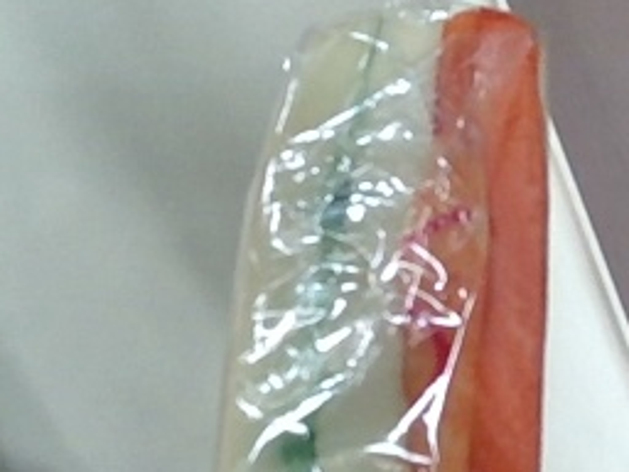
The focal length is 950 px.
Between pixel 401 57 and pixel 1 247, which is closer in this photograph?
pixel 401 57

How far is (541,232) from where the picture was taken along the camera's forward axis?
0.412 feet

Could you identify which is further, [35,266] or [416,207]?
[35,266]

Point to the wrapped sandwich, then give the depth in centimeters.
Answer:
(374, 426), 10.9 centimeters

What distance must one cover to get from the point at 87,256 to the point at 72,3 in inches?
3.75

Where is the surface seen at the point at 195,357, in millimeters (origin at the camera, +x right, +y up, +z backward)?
(-45, -47, -373)

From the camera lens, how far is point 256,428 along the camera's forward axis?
11.2 centimetres

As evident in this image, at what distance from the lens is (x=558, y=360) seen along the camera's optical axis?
341 millimetres

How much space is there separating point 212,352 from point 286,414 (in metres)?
0.263

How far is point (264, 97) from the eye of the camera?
35.7 centimetres

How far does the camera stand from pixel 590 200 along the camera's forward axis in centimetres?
33.6

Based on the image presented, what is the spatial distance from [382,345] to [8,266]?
11.86 inches

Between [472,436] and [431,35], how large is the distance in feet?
0.176

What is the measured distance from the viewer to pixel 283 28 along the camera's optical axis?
352mm

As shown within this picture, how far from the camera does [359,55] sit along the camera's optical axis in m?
0.128

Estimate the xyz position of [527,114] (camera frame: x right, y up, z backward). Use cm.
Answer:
(2.9, 1.6, -12.6)

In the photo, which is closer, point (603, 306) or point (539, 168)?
point (539, 168)

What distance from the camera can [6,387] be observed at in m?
0.391
